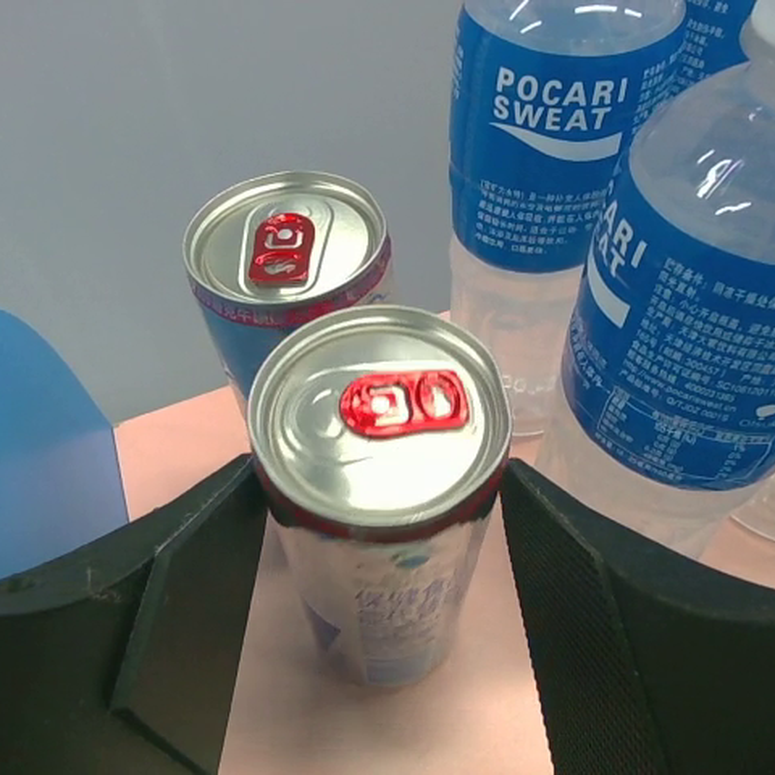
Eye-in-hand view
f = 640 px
(1) What's the left-right separation from the fingertips to the Pocari Sweat bottle seen at (x=748, y=283)? Reply in plain English.
Solution: 6.3 cm to the right, more or less.
(2) is the can seen at (x=289, y=249) left of the jaws
True or false?
Solution: true
(3) If the hand keeps moving straight where it points, how far until the fingertips are level with the can seen at (x=289, y=249)? Reply in plain English.
Solution: Something like 4.5 cm.
